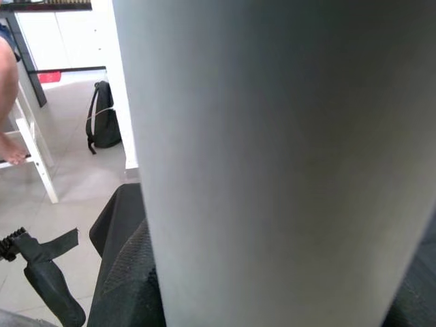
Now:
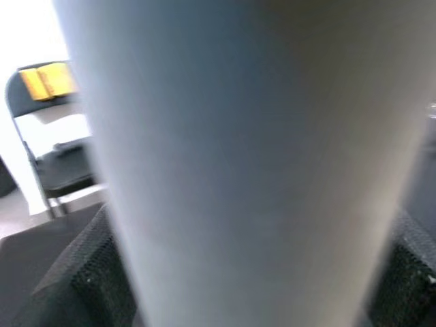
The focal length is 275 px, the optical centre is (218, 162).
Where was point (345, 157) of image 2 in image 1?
out of view
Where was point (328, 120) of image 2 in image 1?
out of view
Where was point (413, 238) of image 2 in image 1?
out of view
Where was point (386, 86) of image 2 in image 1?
out of view
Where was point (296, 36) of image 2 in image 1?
out of view
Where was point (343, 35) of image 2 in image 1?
out of view
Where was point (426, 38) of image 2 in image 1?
out of view
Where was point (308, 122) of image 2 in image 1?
out of view
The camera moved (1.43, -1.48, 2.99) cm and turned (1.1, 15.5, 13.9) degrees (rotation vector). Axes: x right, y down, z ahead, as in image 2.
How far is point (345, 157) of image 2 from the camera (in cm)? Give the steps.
Same point in image 1: out of view, so can't triangulate
Depth ≈ 4.5 cm
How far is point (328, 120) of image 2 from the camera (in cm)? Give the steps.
Same point in image 1: out of view, so can't triangulate
Depth ≈ 4.2 cm
